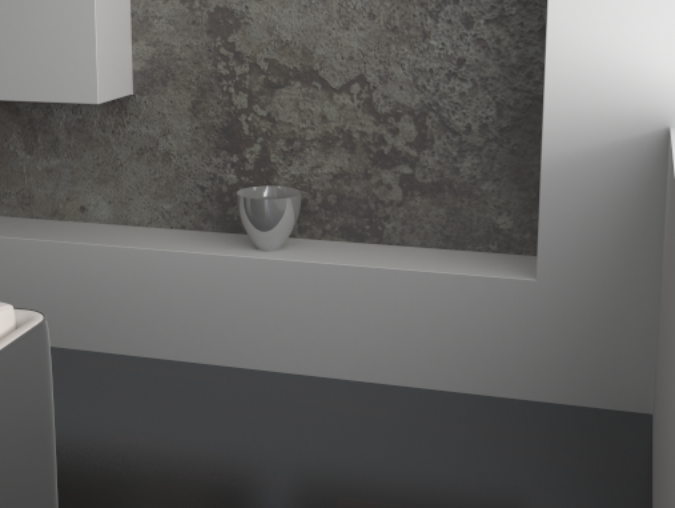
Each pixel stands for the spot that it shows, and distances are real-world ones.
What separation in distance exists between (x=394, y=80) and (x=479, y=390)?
1030 millimetres

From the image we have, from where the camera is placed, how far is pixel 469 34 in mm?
3761

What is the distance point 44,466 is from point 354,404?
146 centimetres

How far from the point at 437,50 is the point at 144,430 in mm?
1516

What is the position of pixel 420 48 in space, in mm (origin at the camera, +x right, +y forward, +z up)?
(268, 3812, 669)

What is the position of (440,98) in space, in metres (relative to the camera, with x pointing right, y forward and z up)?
(0.33, 3.84, 0.51)

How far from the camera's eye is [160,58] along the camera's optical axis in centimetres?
404

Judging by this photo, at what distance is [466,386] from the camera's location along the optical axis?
377 cm

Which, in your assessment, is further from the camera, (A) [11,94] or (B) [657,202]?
(A) [11,94]

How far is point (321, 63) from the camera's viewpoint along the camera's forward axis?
12.8ft

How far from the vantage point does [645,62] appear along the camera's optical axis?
11.1 feet

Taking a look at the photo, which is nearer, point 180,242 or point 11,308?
point 11,308

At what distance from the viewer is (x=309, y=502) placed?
3.04 m

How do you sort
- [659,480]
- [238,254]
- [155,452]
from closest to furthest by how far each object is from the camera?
[659,480]
[155,452]
[238,254]

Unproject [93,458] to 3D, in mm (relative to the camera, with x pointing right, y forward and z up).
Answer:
(-676, 3254, -563)

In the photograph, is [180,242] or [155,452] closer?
[155,452]

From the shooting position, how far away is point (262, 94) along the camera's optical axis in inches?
157

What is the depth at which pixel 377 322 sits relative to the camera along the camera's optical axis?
12.4 feet

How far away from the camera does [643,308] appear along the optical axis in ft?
11.7

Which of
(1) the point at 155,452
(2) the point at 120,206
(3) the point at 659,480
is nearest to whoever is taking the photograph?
(3) the point at 659,480

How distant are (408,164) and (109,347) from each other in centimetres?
121

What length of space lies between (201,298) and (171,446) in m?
0.70

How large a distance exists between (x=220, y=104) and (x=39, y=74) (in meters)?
0.63
